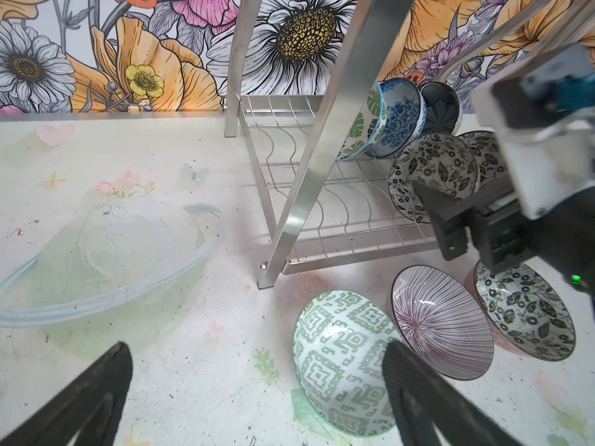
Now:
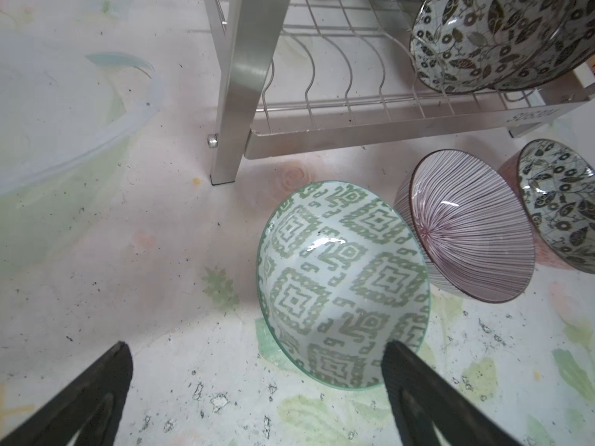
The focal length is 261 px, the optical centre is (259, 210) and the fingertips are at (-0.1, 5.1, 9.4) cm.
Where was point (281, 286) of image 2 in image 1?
[308, 364]
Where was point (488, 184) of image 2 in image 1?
[453, 288]
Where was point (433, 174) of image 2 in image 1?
[412, 282]
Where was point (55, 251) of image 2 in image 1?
[163, 334]
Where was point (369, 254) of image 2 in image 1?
[369, 341]
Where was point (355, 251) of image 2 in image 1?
[360, 338]
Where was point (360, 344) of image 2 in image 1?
[366, 410]
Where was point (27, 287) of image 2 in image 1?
[147, 359]
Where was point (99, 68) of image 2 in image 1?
[190, 214]
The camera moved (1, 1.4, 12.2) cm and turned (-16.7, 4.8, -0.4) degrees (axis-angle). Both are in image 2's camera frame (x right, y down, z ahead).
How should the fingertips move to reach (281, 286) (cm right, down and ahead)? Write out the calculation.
Match in image 1: (308, 364)
Lens distortion: small, but non-square pixels can throw off triangulation
Depth by eye ≈ 19.6 cm
Right of the camera ≈ 1.7 cm
Down from the camera ≈ 5.4 cm
From the fingertips = (right, down, depth) - fingertips = (1.7, 5.4, 19.6) - (-0.1, 5.1, 9.4) = (1.8, 0.3, 10.2) cm
Between the fingers? no
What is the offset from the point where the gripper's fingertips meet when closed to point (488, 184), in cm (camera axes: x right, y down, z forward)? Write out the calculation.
Match in image 1: (453, 288)
Lens distortion: small
With the camera's turn undone = (453, 288) rotated by (16.7, -4.8, 0.4) degrees = (414, 209)
Parallax in x = 414 - 488 = -74 px
Pixels from centre = 414 - 259 = 155 px
Depth = (focal length · move right - pixels from centre · move ahead) / parallax = (261 · 1 - 155 · 12.2) / (-74) = (261 - 1891) / (-74) = -1630 / (-74) = 22.0 cm
Right of the camera = (x - centre x) · depth / focal length = (488 - 259) · 22.0 / 261 = 19.3 cm
Down from the camera = (y - centre y) · depth / focal length = (184 - 210) · 22.0 / 261 = -2.2 cm
From the fingertips = (right, down, depth) - fingertips = (19.3, -2.2, 22.0) - (-0.1, 5.1, 9.4) = (19.4, -7.3, 12.6) cm
Between the fingers? no
